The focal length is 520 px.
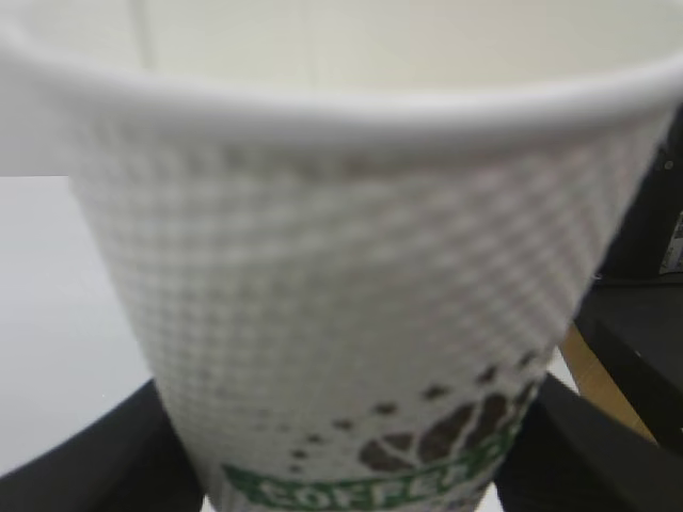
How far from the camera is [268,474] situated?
0.240 feet

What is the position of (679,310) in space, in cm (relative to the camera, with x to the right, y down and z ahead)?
(23.4, 5.0, 36.7)

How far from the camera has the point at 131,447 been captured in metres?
0.076

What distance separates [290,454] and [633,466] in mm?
45

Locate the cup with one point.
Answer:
(342, 298)

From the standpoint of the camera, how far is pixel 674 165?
0.330 metres

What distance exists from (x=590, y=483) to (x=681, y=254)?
0.369 m

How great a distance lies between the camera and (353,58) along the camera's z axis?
0.367 ft

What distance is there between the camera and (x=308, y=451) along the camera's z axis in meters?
0.068

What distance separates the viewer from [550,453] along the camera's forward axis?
0.270ft

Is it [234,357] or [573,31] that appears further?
[573,31]

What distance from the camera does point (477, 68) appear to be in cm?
10.5

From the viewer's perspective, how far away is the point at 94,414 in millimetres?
309

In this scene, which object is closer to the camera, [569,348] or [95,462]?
[95,462]

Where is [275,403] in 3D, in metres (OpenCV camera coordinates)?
(-0.008, 0.020, 0.064)

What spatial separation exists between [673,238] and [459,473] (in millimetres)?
357

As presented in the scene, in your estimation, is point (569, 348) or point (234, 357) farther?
point (569, 348)
